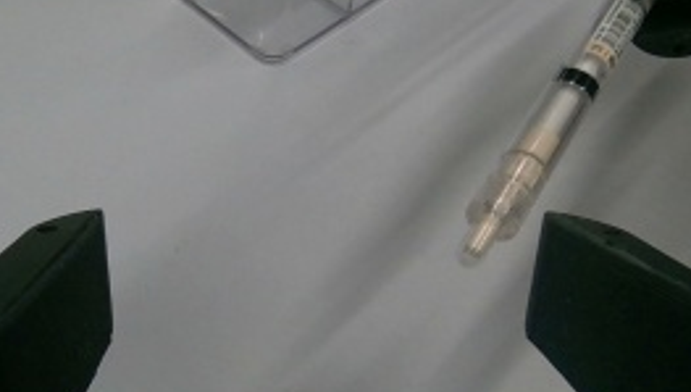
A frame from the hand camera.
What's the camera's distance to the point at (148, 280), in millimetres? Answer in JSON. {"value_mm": 163}
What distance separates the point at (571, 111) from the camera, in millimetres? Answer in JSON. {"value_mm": 142}
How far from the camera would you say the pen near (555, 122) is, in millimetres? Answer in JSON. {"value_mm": 141}
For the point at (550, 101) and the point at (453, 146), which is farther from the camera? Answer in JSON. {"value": "point at (453, 146)"}
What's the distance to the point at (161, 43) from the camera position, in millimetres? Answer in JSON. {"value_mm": 219}
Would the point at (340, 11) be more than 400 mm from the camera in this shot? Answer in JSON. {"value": false}
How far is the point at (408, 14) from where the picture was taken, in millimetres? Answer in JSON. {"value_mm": 247}
